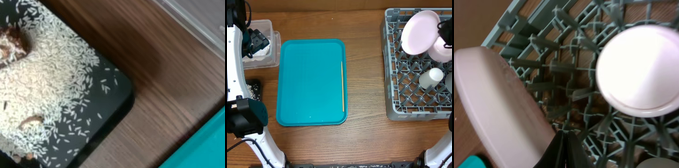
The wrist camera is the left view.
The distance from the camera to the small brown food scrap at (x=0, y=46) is 308 millimetres.
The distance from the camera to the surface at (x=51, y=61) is 323 millimetres.
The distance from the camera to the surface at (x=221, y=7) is 272 millimetres.
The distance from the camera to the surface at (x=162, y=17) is 294 millimetres.
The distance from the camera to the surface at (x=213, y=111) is 294 millimetres.
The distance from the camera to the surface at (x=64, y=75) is 322 millimetres.
